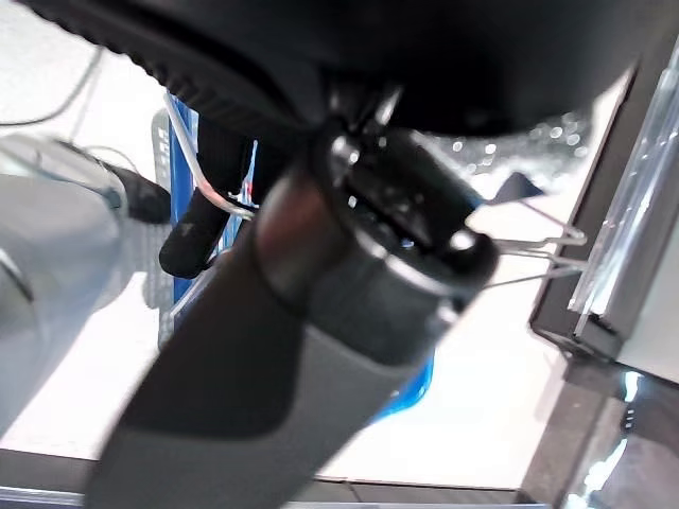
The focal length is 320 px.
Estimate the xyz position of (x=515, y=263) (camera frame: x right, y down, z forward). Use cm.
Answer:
(48.2, -1.9, 89.2)

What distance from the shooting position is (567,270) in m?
0.879

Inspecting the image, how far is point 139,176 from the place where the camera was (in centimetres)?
45.1

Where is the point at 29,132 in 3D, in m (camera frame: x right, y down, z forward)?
(-0.392, -0.173, 0.392)

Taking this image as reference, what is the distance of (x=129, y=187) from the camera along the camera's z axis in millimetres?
444

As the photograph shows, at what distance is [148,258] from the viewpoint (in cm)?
46.7

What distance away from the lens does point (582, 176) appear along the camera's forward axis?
0.950 meters

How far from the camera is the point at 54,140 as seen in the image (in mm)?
404

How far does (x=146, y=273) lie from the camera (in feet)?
1.545

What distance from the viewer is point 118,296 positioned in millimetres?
462
